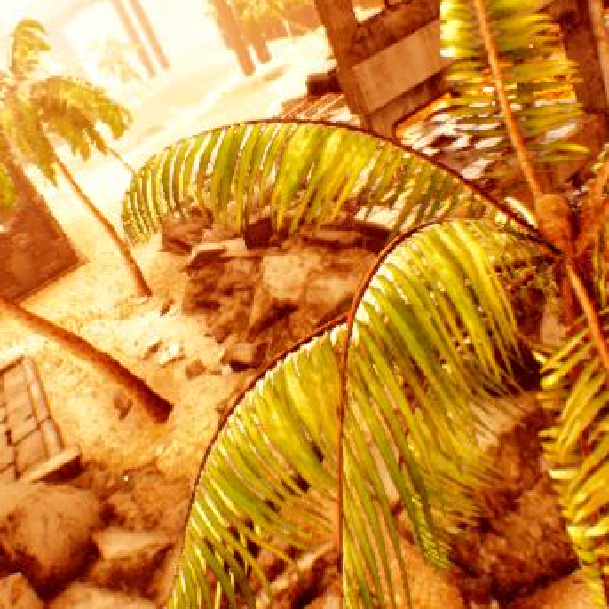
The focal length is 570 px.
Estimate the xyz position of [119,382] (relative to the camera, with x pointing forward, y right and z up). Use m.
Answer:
(14.10, -4.57, -1.83)

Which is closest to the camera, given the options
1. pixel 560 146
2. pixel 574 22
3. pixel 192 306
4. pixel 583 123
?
pixel 560 146

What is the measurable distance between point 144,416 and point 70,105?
431 inches

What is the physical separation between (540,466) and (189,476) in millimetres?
7017

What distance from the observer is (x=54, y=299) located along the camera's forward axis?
85.2ft

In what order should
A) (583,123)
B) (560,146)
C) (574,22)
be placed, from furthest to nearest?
(583,123) → (574,22) → (560,146)

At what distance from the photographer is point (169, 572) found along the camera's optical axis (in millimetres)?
10405

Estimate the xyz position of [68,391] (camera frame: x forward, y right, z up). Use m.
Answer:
(17.86, -7.42, -2.61)

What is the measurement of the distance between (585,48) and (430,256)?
9.69m

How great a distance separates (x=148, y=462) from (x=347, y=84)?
9.87 metres

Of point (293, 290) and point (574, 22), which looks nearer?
point (574, 22)

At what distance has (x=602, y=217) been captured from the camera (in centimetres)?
310

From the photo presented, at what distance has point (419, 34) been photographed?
7799 mm

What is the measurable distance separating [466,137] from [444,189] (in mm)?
9236

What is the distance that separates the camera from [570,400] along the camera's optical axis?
326 cm

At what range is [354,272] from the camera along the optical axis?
14911 millimetres

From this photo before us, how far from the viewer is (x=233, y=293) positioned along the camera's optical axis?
58.8ft

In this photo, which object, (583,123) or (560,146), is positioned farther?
(583,123)

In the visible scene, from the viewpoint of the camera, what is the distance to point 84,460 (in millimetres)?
14826

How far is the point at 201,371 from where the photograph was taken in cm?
1538

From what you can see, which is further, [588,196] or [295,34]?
[295,34]

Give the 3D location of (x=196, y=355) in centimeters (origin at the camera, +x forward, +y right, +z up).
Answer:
(1608, -307, -133)

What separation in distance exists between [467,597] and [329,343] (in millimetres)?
7284
